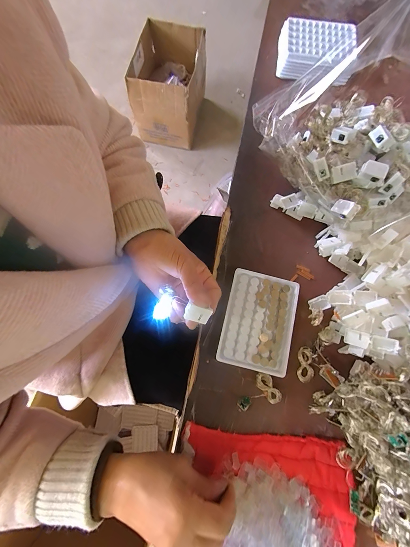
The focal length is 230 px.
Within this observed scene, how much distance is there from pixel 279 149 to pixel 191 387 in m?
0.363

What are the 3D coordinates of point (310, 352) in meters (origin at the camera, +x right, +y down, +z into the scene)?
(0.145, 0.109, 0.312)

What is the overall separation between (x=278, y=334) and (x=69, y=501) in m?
0.283

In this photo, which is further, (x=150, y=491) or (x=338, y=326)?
(x=338, y=326)

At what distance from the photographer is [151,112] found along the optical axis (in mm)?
1059

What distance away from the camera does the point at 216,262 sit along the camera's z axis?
346 mm

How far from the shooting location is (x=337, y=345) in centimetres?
32.0

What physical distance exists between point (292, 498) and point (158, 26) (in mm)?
1623

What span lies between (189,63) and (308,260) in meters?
1.266

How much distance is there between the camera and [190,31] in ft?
3.335

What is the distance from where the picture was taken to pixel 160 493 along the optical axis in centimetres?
21.6

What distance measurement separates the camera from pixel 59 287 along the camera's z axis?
0.199 m

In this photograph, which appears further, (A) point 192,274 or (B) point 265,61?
(B) point 265,61

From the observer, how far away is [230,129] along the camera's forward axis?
49.35 inches

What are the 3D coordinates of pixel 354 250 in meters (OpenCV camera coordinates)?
(0.223, -0.034, 0.338)

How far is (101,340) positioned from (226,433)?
23.7cm

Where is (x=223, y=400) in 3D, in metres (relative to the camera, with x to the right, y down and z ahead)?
(0.024, 0.168, 0.301)

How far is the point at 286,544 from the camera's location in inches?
10.15

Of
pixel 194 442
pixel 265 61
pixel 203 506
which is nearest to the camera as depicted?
pixel 203 506

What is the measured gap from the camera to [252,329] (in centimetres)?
31.5

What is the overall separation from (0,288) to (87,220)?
9.7 cm

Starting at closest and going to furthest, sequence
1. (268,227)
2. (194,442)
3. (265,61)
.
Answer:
(194,442)
(268,227)
(265,61)

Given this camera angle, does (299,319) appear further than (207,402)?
Yes
